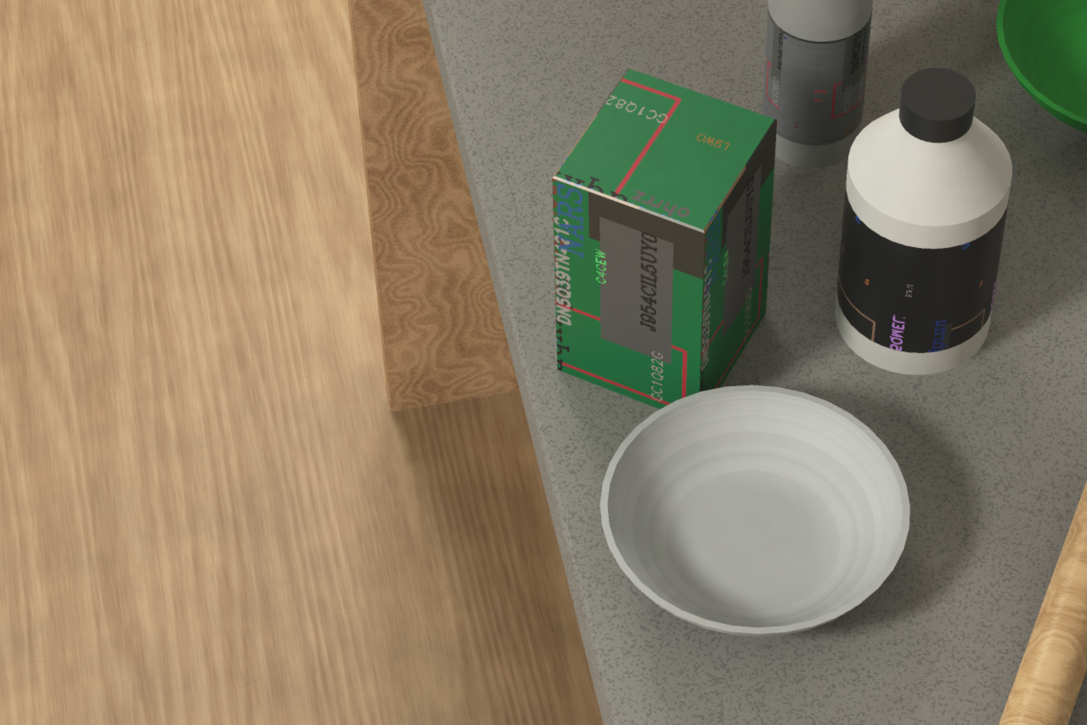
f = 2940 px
The depth of the bottle near (922, 229) is 1.20 m.
The depth of the bowl near (755, 510) is 1.22 m.
The depth of point (942, 170) is 1.19 m.
The depth of the box near (662, 240) is 1.18 m.
The depth of point (1065, 641) is 1.15 m.
The depth of point (439, 364) is 2.15 m.
